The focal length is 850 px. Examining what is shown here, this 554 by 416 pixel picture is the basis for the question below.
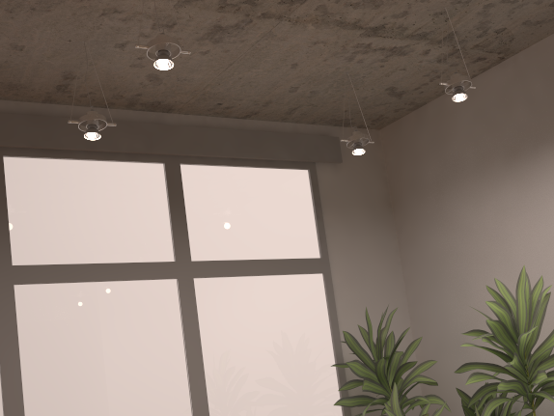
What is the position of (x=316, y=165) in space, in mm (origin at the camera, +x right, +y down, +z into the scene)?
(257, -276, 5620)

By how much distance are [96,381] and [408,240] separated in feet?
7.62

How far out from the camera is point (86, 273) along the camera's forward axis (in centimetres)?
460

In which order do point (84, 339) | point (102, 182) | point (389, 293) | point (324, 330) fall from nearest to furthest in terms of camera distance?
point (84, 339) → point (102, 182) → point (324, 330) → point (389, 293)

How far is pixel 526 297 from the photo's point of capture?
13.2ft

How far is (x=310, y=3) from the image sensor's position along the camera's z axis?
401 centimetres

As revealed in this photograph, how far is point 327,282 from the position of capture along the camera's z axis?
5404 millimetres

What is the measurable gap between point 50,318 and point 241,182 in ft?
4.81

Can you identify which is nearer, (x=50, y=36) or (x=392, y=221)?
(x=50, y=36)

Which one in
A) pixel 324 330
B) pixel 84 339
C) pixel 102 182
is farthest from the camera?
pixel 324 330

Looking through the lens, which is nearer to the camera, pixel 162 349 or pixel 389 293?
pixel 162 349

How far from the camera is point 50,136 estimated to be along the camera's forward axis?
4.67 m

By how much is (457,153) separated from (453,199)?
11.2 inches

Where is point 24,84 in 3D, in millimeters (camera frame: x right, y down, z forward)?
(-1300, -632, 4480)

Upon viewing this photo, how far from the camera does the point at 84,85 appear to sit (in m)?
4.59

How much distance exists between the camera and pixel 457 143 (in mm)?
5328

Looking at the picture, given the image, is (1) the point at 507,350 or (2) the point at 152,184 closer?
(1) the point at 507,350

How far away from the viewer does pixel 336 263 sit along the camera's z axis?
549 centimetres

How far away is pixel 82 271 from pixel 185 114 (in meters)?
1.20

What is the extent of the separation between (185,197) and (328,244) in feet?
3.36

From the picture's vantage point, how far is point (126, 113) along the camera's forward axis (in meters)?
5.01

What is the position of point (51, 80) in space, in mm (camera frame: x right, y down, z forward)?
(-1160, -652, 4474)

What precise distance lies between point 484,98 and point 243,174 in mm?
1528
